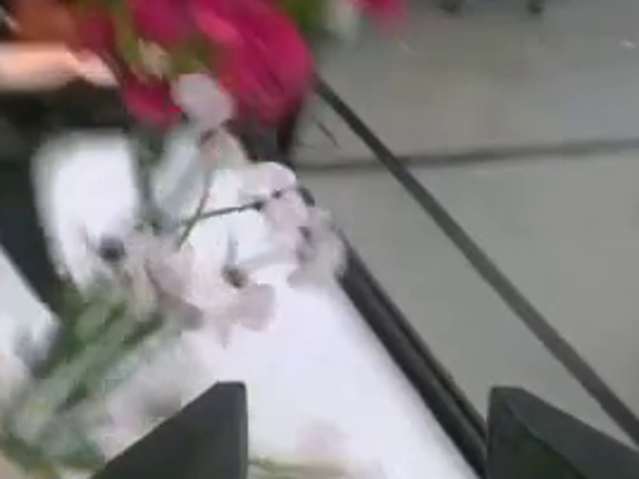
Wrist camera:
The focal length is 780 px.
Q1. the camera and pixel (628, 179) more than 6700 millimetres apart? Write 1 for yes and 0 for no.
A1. 0

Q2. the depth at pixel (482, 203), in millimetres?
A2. The camera is 2500 millimetres from pixel (482, 203).

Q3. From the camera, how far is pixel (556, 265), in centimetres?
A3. I'd say 231.2 centimetres.

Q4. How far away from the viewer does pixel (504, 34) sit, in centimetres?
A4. Roughly 377.3 centimetres from the viewpoint.

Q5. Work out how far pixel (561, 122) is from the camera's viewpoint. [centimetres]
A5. Depth: 309.8 centimetres.

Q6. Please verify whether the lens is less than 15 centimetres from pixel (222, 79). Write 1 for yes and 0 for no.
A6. 0

